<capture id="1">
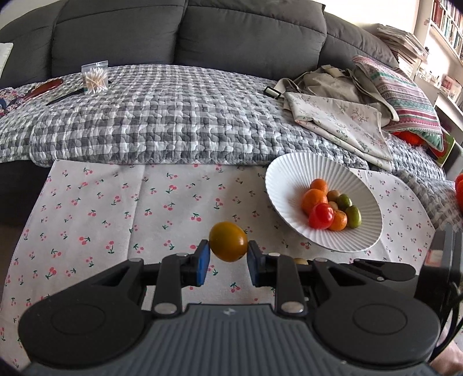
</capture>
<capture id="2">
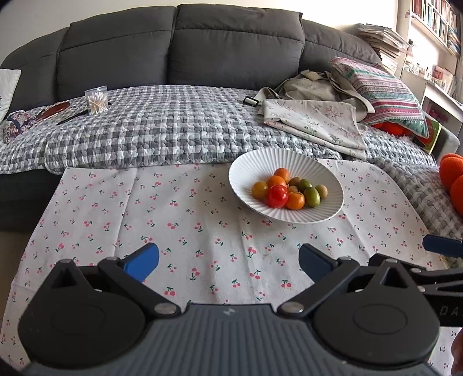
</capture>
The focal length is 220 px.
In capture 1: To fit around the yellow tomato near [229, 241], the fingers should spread 2.9 centimetres.
